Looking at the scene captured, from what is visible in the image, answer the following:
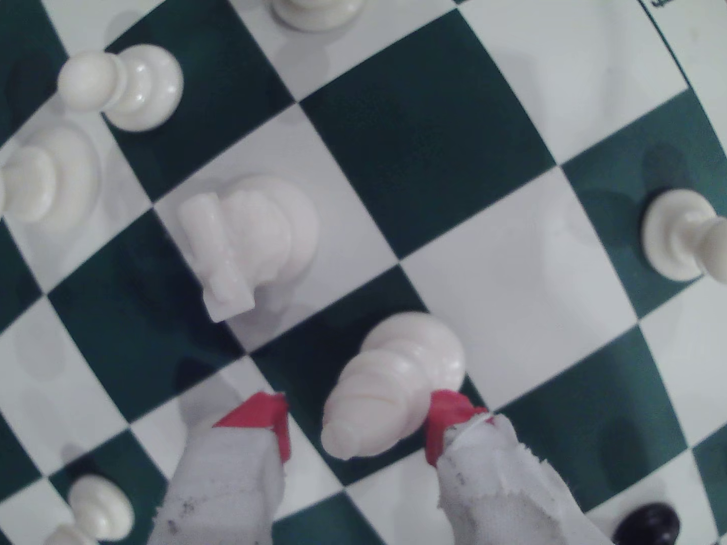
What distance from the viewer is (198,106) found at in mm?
121

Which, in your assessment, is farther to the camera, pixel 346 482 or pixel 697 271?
pixel 346 482

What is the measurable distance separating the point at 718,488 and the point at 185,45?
16.6 centimetres

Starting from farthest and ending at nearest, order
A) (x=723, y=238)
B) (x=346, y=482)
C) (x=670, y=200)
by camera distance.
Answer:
(x=346, y=482) → (x=670, y=200) → (x=723, y=238)

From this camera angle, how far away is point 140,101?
11.3cm

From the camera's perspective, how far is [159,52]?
115 millimetres

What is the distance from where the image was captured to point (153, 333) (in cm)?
13.1

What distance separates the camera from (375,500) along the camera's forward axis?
0.134m

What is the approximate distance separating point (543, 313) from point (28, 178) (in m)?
0.110

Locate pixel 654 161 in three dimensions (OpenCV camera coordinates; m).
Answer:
(0.060, -0.023, 0.115)

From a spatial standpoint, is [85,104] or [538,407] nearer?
[85,104]

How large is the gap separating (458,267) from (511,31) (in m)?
0.049

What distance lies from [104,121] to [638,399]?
0.133 metres

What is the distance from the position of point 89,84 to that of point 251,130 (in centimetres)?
3.8

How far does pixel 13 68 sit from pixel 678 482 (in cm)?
19.3

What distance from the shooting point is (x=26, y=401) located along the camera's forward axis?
13.8cm

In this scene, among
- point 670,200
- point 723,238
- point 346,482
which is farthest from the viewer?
point 346,482

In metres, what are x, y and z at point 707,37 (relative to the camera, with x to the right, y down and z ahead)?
(0.076, -0.053, 0.108)

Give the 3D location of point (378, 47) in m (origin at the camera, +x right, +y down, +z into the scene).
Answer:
(0.003, -0.044, 0.116)

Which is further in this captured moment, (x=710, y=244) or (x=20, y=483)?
(x=20, y=483)

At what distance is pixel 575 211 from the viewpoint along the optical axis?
4.66 inches

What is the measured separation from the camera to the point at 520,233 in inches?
4.73

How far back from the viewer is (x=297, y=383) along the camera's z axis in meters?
0.130
